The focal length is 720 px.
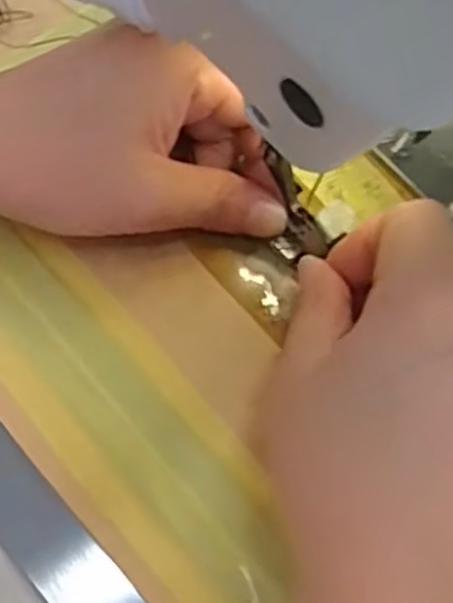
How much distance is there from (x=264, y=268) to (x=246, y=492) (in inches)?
3.02

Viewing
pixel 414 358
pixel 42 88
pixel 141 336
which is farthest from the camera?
pixel 141 336

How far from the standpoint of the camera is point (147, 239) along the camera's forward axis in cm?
24.9

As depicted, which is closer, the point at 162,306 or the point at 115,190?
the point at 115,190

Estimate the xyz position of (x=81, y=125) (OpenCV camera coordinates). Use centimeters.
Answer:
(-4.2, -5.0, 20.7)

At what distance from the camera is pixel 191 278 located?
248 millimetres

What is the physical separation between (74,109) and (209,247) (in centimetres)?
7.0

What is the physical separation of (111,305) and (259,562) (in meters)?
0.093

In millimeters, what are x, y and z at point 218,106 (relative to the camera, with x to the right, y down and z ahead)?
(-3, -59, 224)

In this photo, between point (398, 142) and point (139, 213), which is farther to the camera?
point (398, 142)

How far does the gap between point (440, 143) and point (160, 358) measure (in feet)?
0.402

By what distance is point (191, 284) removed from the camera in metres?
0.247

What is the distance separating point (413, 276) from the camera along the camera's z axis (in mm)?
181

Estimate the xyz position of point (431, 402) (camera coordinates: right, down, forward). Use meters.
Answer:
(0.047, 0.024, 0.173)

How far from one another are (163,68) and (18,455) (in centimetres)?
12.7

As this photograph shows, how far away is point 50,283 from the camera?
0.236 meters

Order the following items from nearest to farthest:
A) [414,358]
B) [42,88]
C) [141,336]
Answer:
[414,358] → [42,88] → [141,336]

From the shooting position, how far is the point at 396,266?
186 mm

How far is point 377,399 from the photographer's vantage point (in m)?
0.176

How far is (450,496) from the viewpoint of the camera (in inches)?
6.85

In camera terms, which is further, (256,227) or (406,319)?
(256,227)

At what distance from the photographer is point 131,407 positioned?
224 mm
